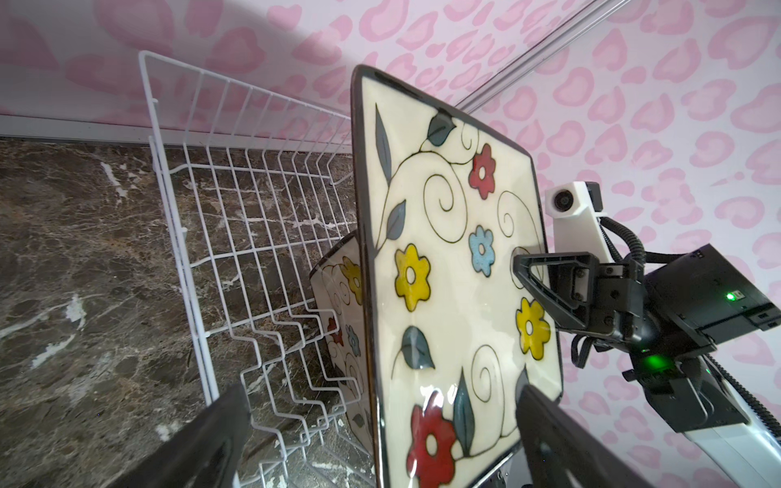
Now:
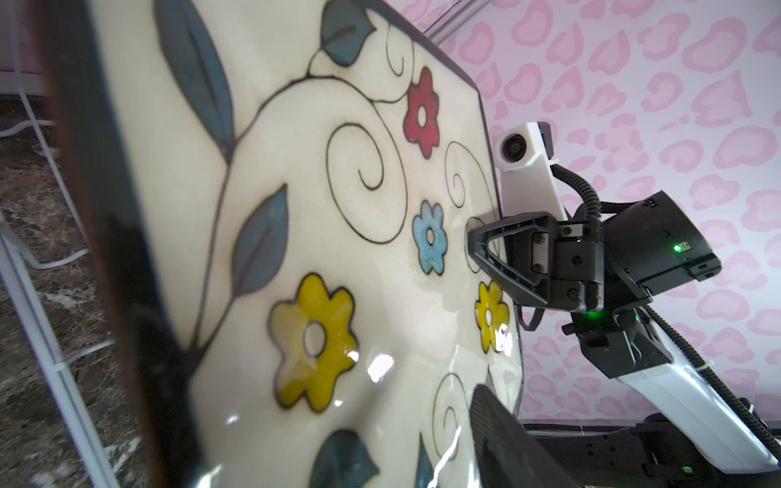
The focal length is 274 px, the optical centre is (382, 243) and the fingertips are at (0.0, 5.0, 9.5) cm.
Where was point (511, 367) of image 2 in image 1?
[550, 378]
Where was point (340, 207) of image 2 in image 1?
[428, 216]
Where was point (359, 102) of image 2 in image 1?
[443, 164]
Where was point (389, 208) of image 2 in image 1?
[454, 223]
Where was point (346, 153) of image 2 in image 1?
[434, 190]
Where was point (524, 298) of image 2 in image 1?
[564, 319]
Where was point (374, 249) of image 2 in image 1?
[444, 244]
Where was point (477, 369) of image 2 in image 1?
[514, 359]
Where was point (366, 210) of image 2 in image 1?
[441, 221]
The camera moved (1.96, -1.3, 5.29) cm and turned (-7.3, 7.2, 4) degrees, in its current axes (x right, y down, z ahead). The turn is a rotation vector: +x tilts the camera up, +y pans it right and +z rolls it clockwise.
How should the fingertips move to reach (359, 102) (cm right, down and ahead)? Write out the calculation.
Same point in image 1: (443, 164)
Lens distortion: small
Corrected for the turn = (443, 164) rotated by (7.3, -7.2, -4) degrees = (403, 123)
Shift in x = 403 − 359 = 44 px
Pixels from centre = 403 − 382 = 21 px
Depth = (focal length × move right − pixels from centre × move ahead) ÷ shift = (274 × 1.96 − 21 × 5.29) ÷ 44 = (537.04 − 111.09) ÷ 44 = 425.95 ÷ 44 = 9.7 cm
Right of the camera ≈ -0.8 cm
Down from the camera ≈ -4.7 cm
Offset = (right, down, depth) − fingertips = (-0.8, -4.7, 9.7) − (0.0, 5.0, 9.5) = (-0.8, -9.7, 0.2) cm
Between the fingers? no
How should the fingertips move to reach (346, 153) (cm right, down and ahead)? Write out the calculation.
Same point in image 1: (434, 190)
Lens distortion: small
Corrected for the turn = (434, 190) rotated by (7.3, -7.2, -4) degrees = (395, 151)
Shift in x = 395 − 346 = 49 px
Pixels from centre = 395 − 382 = 13 px
Depth = (focal length × move right − pixels from centre × move ahead) ÷ shift = (274 × 1.96 − 13 × 5.29) ÷ 49 = (537.04 − 68.77) ÷ 49 = 468.27 ÷ 49 = 9.6 cm
Right of the camera ≈ -1.2 cm
Down from the camera ≈ -2.9 cm
Offset = (right, down, depth) − fingertips = (-1.2, -2.9, 9.6) − (0.0, 5.0, 9.5) = (-1.2, -7.9, 0.1) cm
Between the fingers? no
